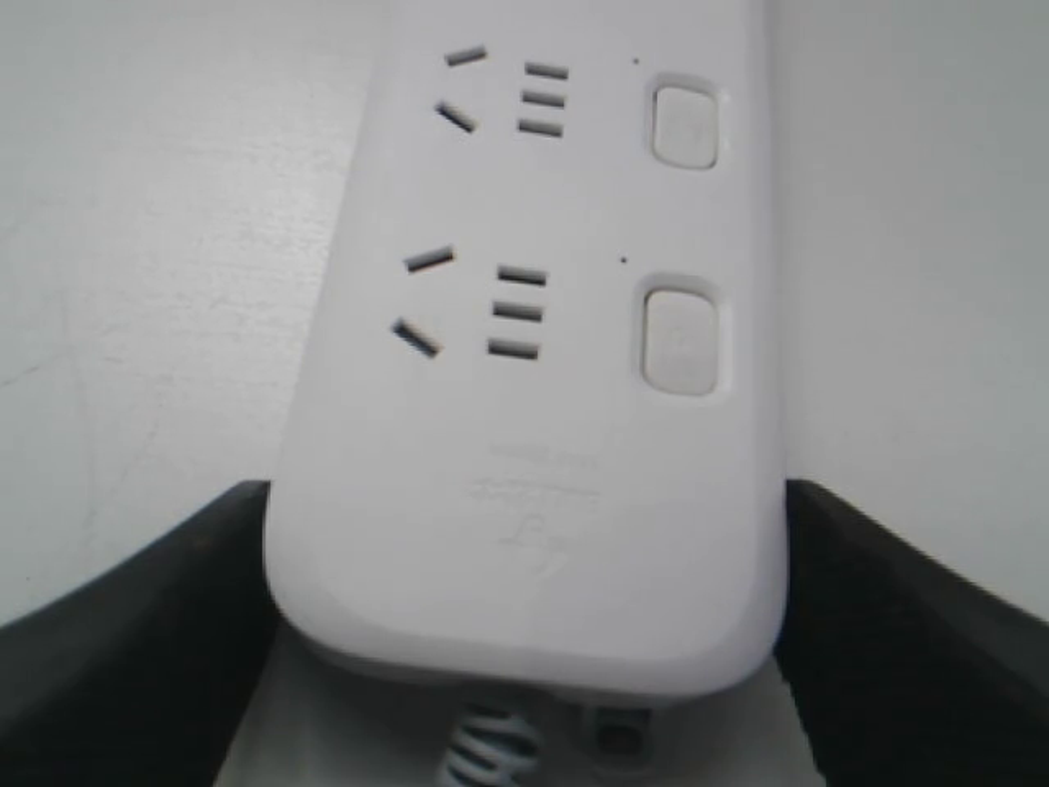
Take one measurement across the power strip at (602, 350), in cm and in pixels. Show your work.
Physical span ≈ 6.8 cm
Endpoints: (308, 350), (772, 350)
Span in pixels = 772 - 308 = 464 px
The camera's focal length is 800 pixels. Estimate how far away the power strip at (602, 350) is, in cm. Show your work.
Distance from the camera = focal length × physical span / span in pixels = 800 × 6.8 / 464 = 11.7 cm
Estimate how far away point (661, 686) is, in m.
0.10
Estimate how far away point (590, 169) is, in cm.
12.9
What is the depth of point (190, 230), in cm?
15.4
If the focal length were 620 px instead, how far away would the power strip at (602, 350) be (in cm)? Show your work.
Distance from the camera = focal length × physical span / span in pixels = 620 × 6.8 / 464 = 9.1 cm
